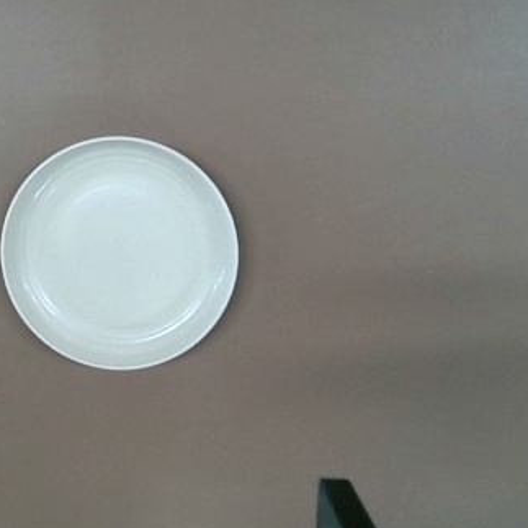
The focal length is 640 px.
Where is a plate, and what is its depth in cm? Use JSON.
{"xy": [118, 236], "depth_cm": 54.4}
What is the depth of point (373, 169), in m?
0.535
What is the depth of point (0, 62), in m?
0.522
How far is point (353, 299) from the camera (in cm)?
55.8
